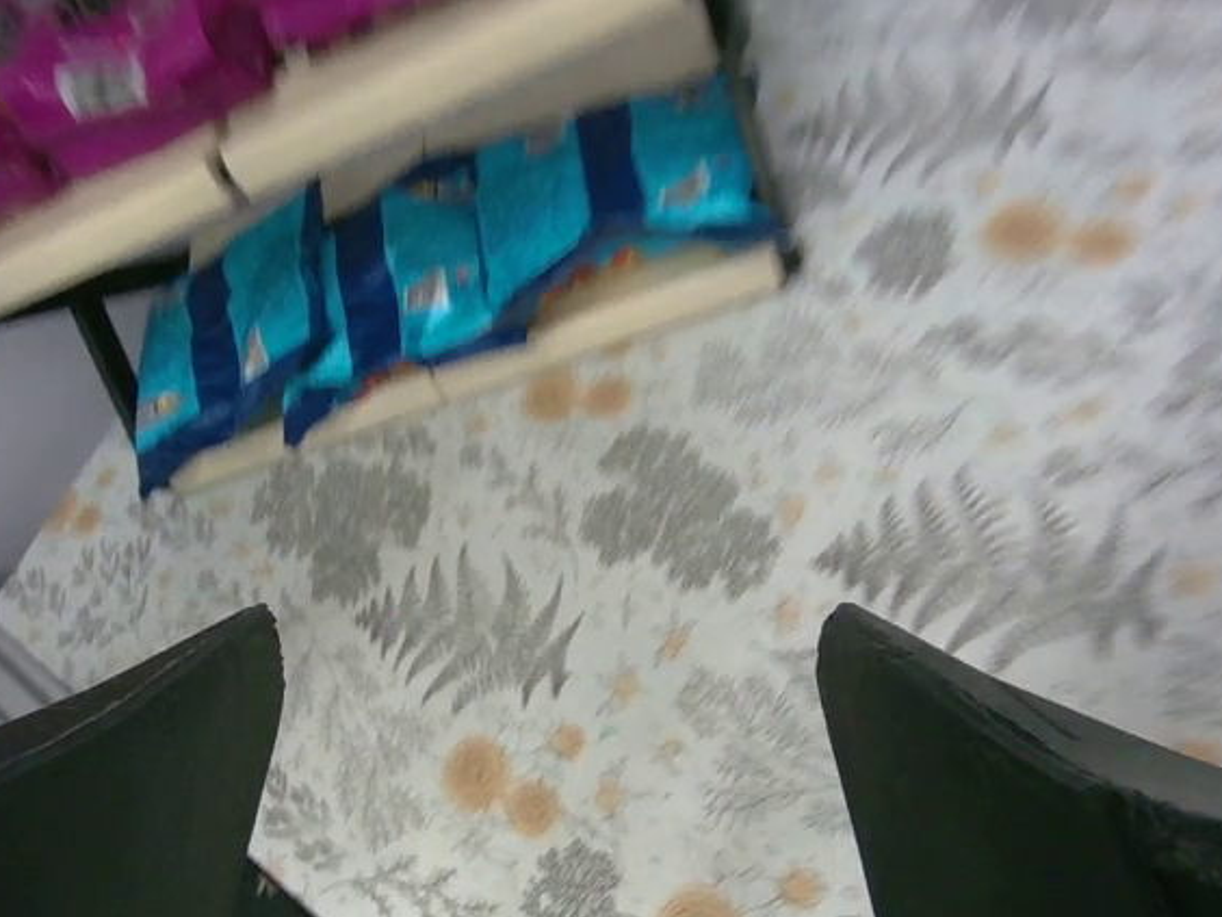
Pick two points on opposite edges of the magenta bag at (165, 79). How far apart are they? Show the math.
Actual size ≈ 13.5 cm
Edges: (1, 79), (269, 79)
Size in the image = 269 - 1 = 268 px
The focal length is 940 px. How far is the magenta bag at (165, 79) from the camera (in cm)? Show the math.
Distance = focal length · actual size / size in the image = 940 · 13.5 / 268 = 47.4 cm
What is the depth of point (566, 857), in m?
0.479
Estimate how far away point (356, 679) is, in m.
0.576
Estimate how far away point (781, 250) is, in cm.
56.3
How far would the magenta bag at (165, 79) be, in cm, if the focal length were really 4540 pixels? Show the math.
Distance = focal length · actual size / size in the image = 4540 · 13.5 / 268 = 228.7 cm
